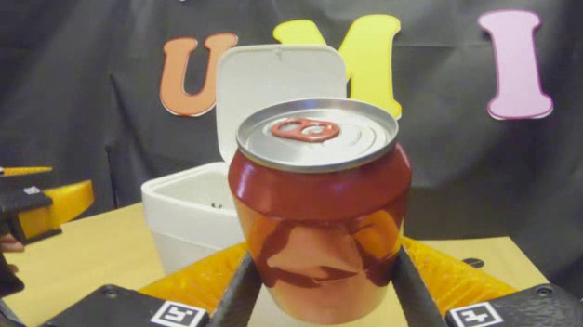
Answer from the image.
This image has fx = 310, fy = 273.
Operator: In this picture, how far from the camera is the spot at pixel column 98, row 114?
Robot: approx. 40 inches
Operator: What's the additional depth of the spot at pixel column 323, row 108 compared with the red aluminium pop can at column 320, row 211?
Robot: approx. 1 inch
Operator: I want to know how far the spot at pixel column 347, row 181 is from the camera.
Robot: approx. 3 inches
